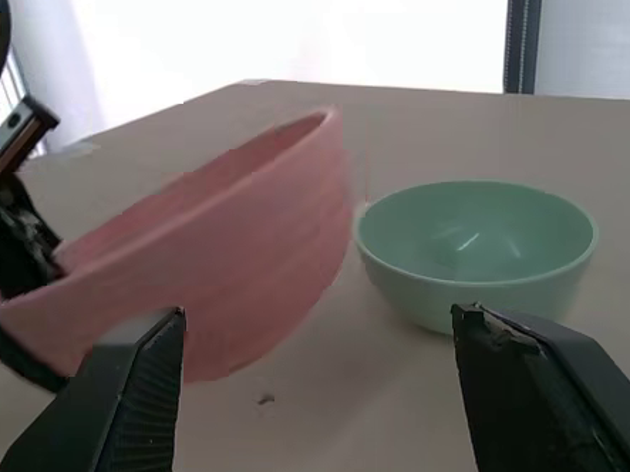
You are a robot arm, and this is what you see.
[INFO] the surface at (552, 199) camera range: 337mm
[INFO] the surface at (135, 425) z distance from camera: 68mm
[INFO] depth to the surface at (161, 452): 79mm
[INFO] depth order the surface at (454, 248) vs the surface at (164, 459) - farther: the surface at (454, 248)
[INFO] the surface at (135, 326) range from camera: 84mm
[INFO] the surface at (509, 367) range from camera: 79mm
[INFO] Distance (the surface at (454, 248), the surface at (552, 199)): 63mm
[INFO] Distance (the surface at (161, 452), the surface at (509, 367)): 51mm
